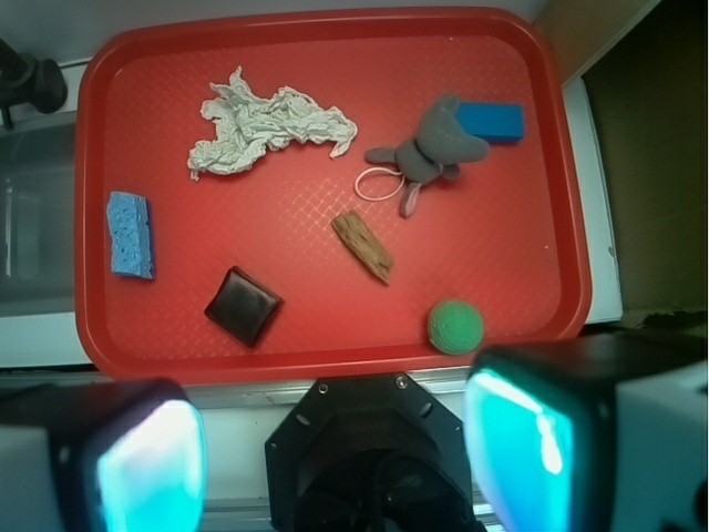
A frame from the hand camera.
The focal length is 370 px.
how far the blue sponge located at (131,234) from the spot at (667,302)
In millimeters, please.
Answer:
407mm
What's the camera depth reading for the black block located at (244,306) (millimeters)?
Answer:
265mm
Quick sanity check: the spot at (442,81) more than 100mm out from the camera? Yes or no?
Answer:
yes
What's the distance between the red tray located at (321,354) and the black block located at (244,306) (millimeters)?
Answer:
69mm
